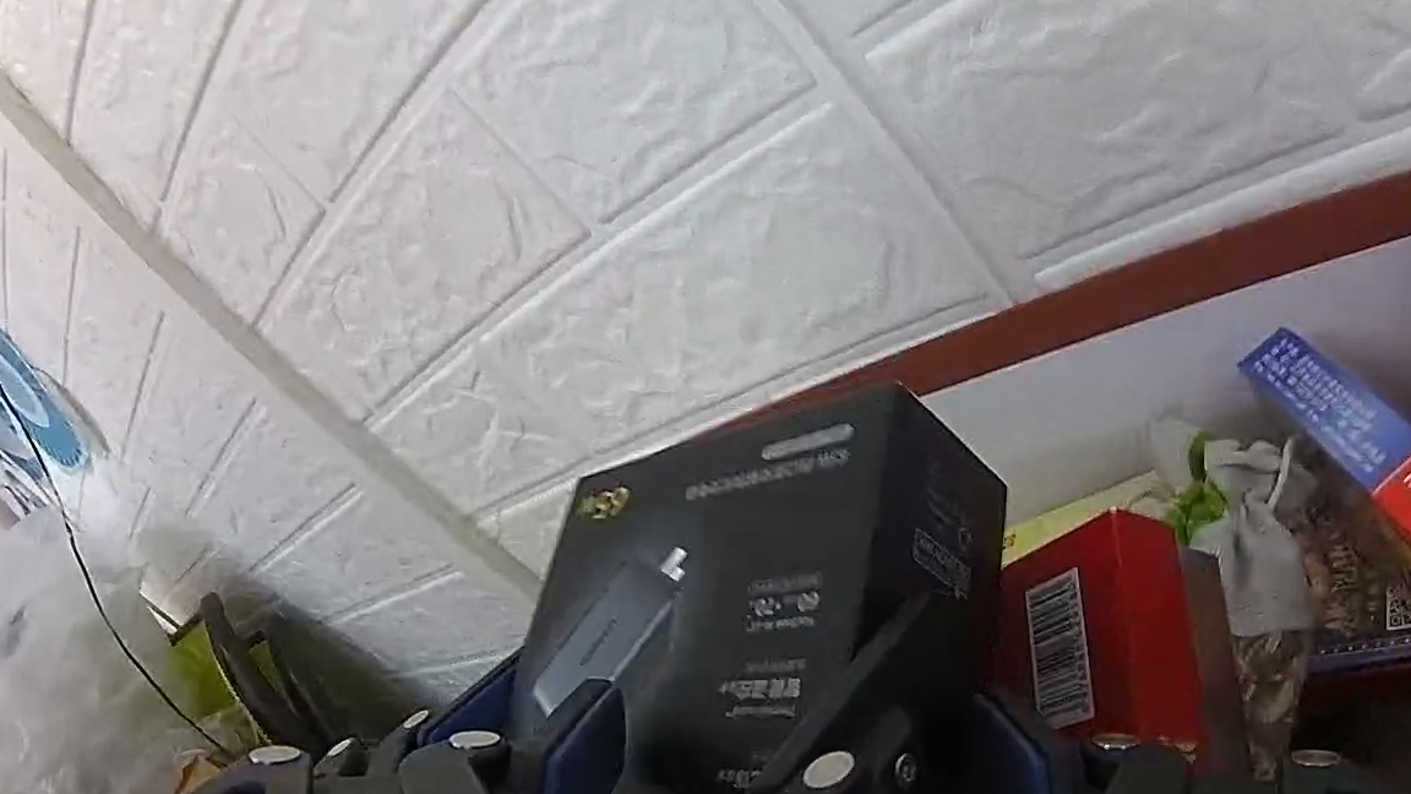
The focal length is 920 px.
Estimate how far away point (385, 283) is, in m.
0.329
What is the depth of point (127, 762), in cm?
57.0
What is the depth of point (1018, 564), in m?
0.183
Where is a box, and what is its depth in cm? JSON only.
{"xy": [720, 572], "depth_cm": 14.7}
